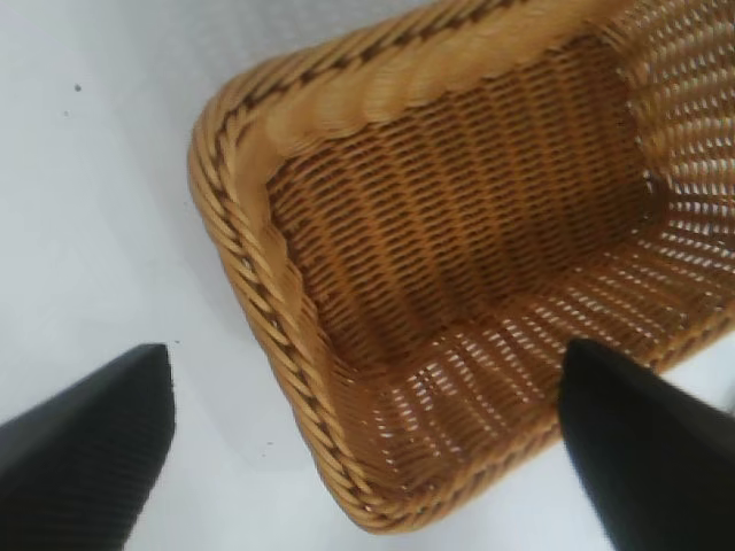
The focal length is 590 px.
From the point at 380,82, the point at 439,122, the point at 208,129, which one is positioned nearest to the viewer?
the point at 208,129

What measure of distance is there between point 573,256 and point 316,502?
0.21 metres

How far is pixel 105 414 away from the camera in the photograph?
9.5cm

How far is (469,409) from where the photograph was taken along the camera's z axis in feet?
0.92

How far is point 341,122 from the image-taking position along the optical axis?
27.4 cm

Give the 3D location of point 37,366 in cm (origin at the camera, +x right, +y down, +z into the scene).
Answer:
(-15.7, 5.0, 27.9)

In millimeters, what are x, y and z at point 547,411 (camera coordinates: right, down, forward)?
(76, 66, 260)

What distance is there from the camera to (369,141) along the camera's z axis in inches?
11.68

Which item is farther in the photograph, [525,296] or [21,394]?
[525,296]

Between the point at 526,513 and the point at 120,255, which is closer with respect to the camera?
the point at 120,255

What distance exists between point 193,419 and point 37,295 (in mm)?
96

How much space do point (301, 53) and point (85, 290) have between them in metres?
0.16

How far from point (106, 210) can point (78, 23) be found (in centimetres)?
8.2

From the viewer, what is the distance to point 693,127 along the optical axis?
1.047 ft

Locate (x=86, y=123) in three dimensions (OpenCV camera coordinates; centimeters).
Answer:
(-12.8, -6.1, 26.8)

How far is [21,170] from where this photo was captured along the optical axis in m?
0.26

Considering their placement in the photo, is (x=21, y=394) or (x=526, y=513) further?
(x=526, y=513)

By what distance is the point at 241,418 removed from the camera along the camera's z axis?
1.041 ft

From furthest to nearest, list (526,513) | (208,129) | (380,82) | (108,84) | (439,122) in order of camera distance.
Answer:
(526,513) → (439,122) → (108,84) → (380,82) → (208,129)

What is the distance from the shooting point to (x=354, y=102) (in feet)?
0.83

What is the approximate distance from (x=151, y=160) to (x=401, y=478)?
0.603 ft

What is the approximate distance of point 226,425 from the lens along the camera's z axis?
315mm

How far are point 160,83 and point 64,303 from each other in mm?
111
